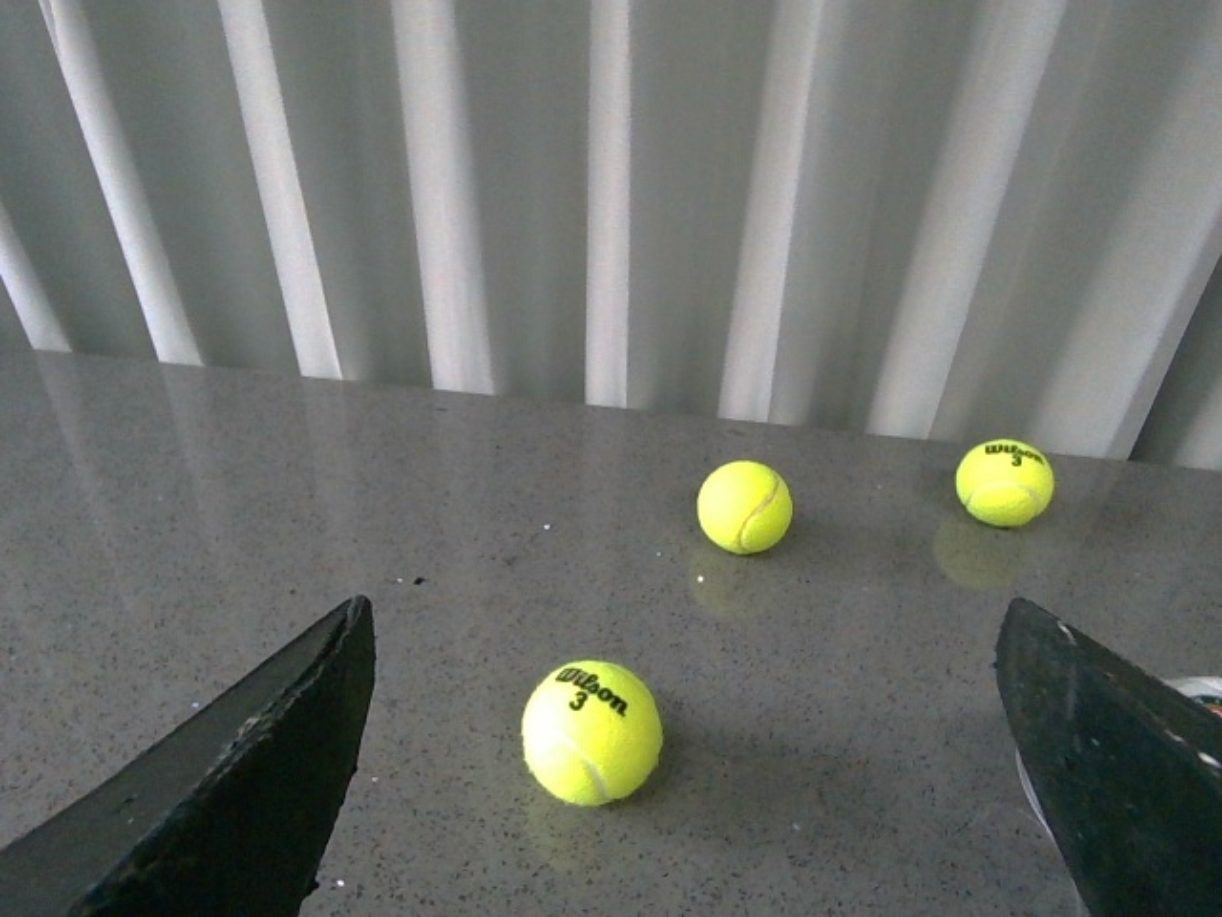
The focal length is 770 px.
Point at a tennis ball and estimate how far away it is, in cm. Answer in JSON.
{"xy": [592, 726], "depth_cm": 34.6}
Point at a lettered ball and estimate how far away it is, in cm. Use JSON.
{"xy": [1003, 478], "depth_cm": 57.8}
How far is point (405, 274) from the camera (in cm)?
72.0
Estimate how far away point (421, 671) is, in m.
0.445
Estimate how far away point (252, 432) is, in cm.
67.7
